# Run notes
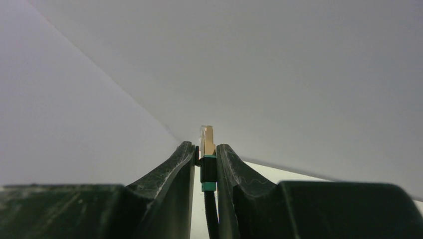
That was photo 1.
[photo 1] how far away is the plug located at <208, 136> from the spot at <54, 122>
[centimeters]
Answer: Somewhere around 82.9 cm.
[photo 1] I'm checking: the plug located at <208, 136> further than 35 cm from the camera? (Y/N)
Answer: N
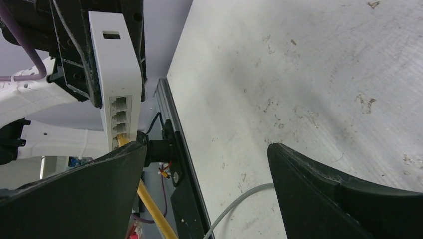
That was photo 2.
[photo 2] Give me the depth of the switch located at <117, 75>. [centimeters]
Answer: Close to 12.4 cm.
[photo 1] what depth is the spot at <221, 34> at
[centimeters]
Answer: Its depth is about 41.1 cm.
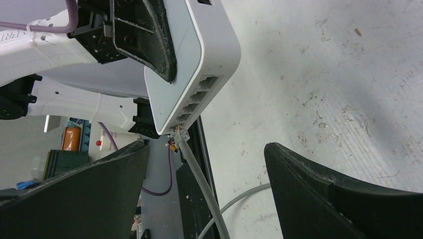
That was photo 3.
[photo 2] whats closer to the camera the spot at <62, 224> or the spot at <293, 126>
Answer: The closer one is the spot at <62, 224>.
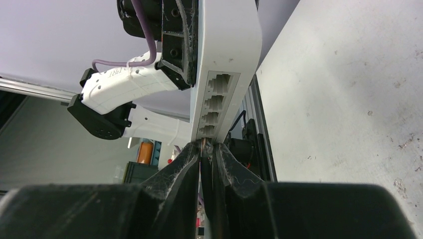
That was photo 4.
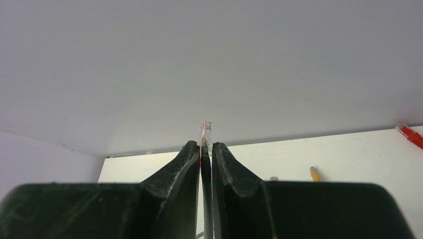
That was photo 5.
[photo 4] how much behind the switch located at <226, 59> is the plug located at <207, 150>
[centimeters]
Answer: Depth difference is 5.6 cm.
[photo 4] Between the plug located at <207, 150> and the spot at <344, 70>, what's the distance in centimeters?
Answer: Around 32.4 cm.
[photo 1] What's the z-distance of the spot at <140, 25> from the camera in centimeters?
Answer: It's about 52.4 cm away.
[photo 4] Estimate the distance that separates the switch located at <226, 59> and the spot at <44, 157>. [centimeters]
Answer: Around 338.4 cm, point to point.
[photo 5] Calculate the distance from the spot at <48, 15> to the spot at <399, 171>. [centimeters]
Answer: approx 47.6 cm
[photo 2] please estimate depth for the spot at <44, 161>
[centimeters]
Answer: It's about 94.5 cm away.
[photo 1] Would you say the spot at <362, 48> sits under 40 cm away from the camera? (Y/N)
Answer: Y
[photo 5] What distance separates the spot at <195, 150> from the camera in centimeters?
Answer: 12.2 cm or so.
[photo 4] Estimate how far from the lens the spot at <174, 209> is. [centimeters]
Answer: Looks like 4.8 cm.
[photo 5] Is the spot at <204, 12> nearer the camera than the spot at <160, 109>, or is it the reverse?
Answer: The spot at <204, 12> is in front.
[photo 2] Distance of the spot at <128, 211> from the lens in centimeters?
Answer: It's about 12.1 cm away.
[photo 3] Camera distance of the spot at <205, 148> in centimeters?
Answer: Looks like 50.2 cm.
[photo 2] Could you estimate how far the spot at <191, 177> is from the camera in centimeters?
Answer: Looks like 52.1 cm.
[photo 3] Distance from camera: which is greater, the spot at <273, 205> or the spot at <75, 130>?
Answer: That would be the spot at <75, 130>.
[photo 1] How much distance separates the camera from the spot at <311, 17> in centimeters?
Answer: Somewhere near 29.4 cm.
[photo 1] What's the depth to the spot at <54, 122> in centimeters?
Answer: About 76.2 cm from the camera.
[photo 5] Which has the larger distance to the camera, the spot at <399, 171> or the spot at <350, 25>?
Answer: The spot at <399, 171>.
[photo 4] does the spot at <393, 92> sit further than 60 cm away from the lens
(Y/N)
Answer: N
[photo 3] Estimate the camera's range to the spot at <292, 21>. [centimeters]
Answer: Roughly 32.8 cm from the viewpoint.
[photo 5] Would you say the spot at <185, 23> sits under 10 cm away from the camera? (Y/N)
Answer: N
